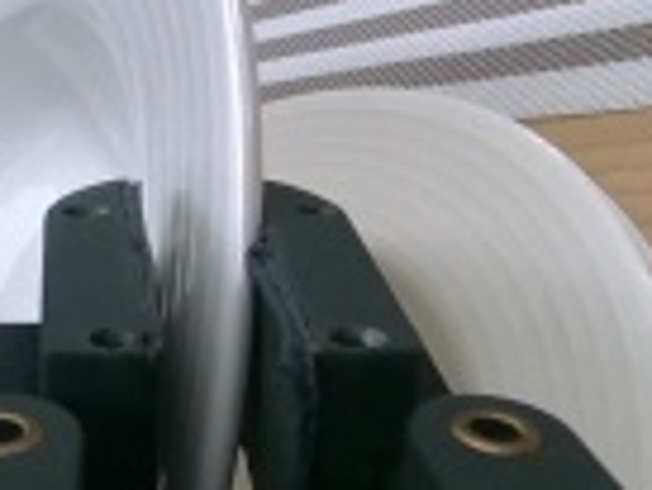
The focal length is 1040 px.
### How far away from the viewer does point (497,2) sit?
286 mm

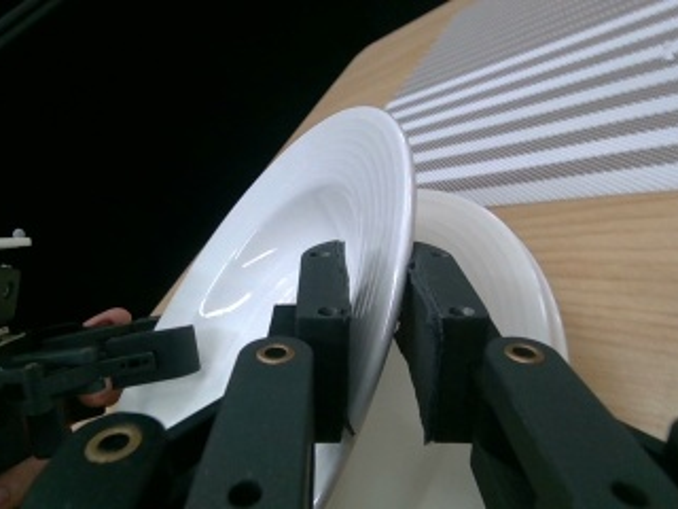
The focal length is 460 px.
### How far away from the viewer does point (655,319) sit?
144 mm

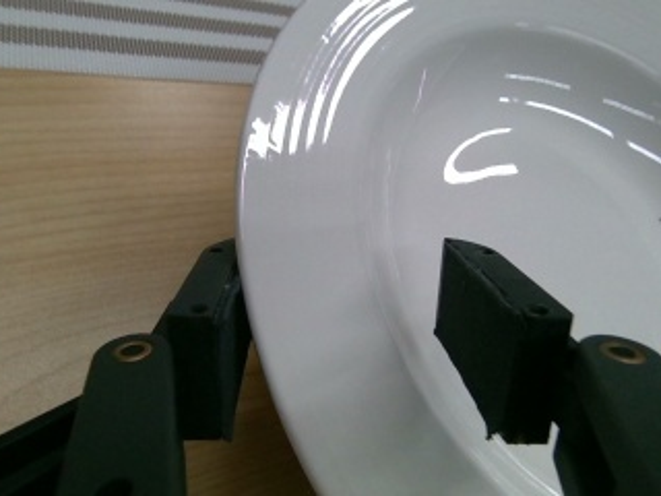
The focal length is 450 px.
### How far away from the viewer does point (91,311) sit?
123 mm

